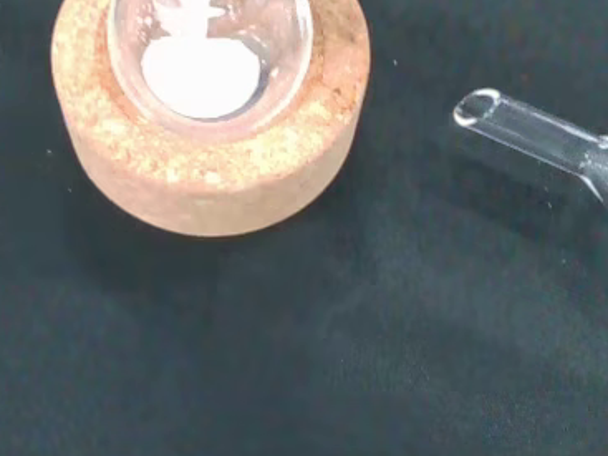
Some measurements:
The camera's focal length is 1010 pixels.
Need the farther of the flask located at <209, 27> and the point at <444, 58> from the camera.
The point at <444, 58> is deeper.

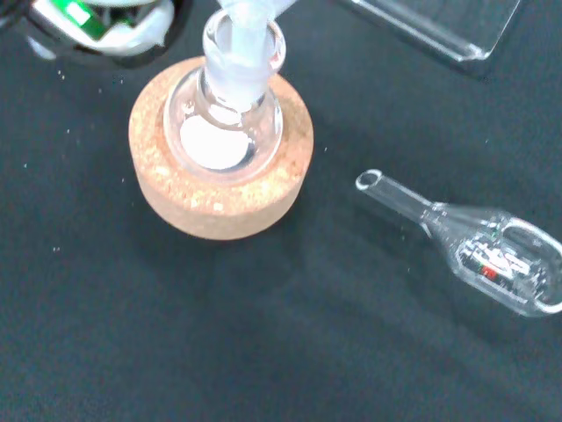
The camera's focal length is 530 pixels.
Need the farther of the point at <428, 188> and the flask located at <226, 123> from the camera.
The point at <428, 188> is deeper.

